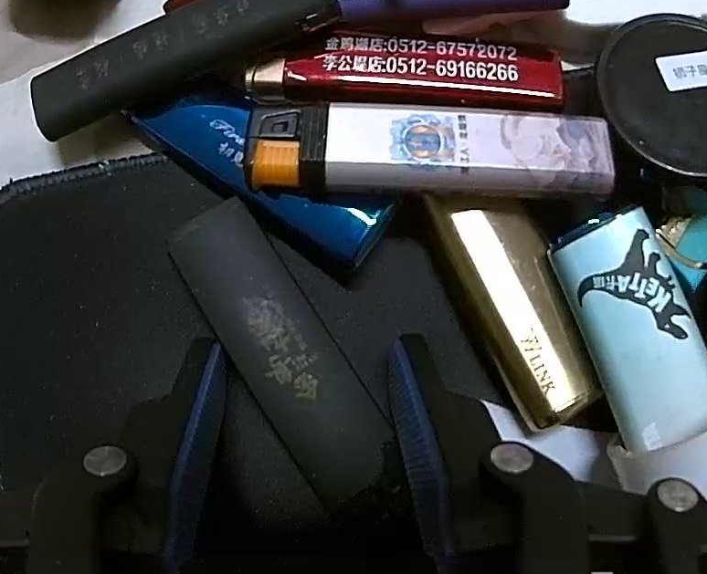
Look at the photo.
Question: Is the round black tin at (688,99) more than 8 centimetres from where the picture was taken?
Answer: yes

Question: How far off is the dark grey lighter at (281,336) from the round black tin at (688,99)? Answer in a sentence.
Answer: The distance from the round black tin at (688,99) to the dark grey lighter at (281,336) is 10.5 centimetres.

Question: Estimate the camera's range to the surface at (143,140). Answer in a sentence.
Answer: The depth of the surface at (143,140) is 13.0 centimetres.

Question: How far from the black mat at (71,281) is the surface at (143,140)? Answer in a sentence.
Answer: Between the surface at (143,140) and the black mat at (71,281), the distance is 3.9 centimetres.

